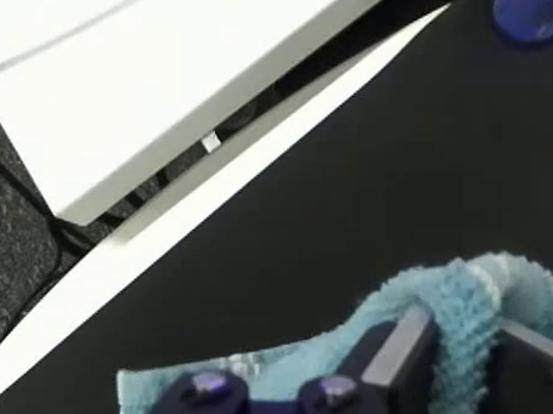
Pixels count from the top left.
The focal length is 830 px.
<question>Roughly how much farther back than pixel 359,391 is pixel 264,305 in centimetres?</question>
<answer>21.8 centimeters</answer>
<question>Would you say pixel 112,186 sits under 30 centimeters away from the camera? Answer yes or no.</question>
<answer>no</answer>
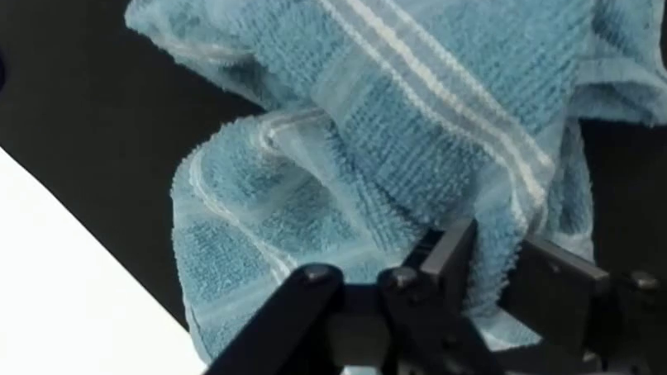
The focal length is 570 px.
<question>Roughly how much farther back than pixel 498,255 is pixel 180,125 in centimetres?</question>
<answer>12.3 centimeters</answer>
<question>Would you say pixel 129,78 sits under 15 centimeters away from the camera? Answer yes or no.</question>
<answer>no</answer>
